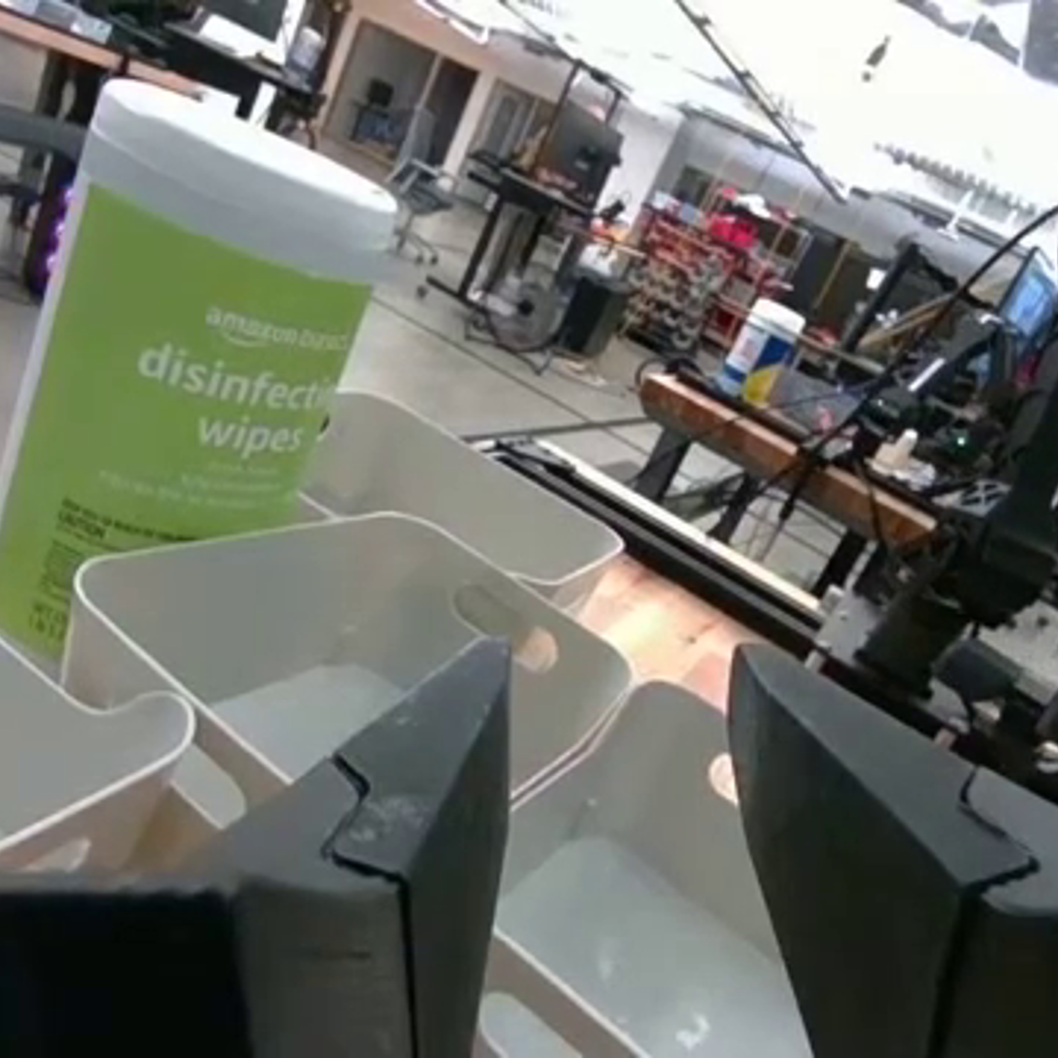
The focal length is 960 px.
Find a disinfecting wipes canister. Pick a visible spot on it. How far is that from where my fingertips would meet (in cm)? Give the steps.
Where the fingertips would meet: at (629, 703), depth ≈ 11.0 cm
Disinfecting wipes canister: at (230, 230), depth ≈ 29.6 cm
Ahead = object depth - fingertip depth = 29.6 - 11.0 = 18.6 cm
Right of the fingertips ≈ -10.7 cm
Down from the fingertips ≈ -11.5 cm
Straight-line distance = sqrt(ahead^2 + right^2 + down^2) = sqrt(18.6^2 + (-10.7)^2 + (-11.5)^2) = 24.3 cm
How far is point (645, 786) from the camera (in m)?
0.405
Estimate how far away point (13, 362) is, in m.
2.752
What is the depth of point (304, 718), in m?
0.405
